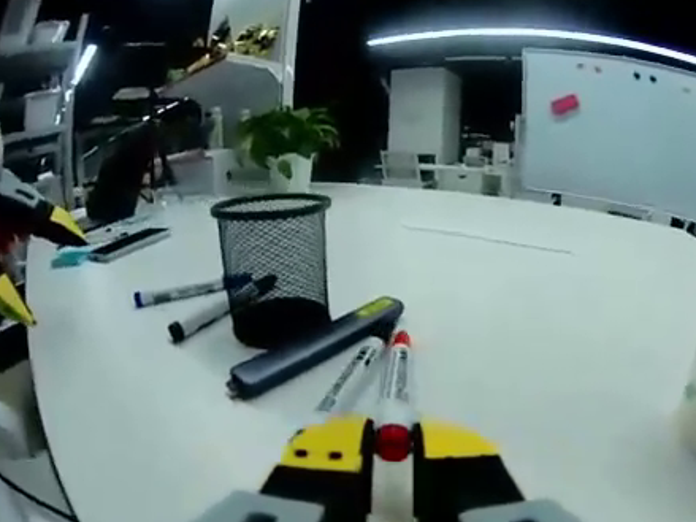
| point 268,107 vs point 533,97 depth delta (centimetres) | 29.6 |
| point 373,162 vs point 665,273 depth delta (centimetres) | 523.5 |
| point 210,330 vs point 566,368 depth delta (centimetres) | 7.2 |
| point 268,107 to point 665,273 straight line (centimetres) | 147.4 |
